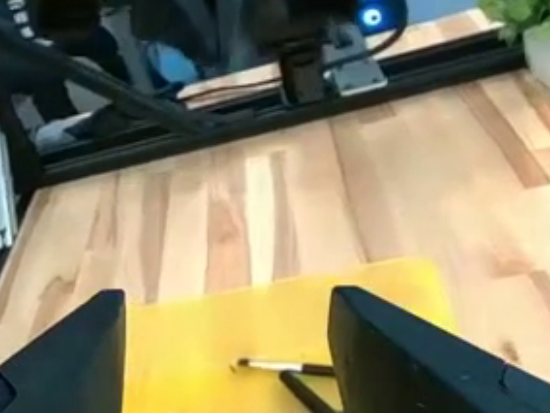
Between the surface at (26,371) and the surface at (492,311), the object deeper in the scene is the surface at (492,311).
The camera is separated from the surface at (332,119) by 74.4 centimetres.
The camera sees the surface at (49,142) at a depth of 82.2 centimetres.
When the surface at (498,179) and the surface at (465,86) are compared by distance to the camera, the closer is the surface at (498,179).
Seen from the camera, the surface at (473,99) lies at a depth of 70.7 centimetres.
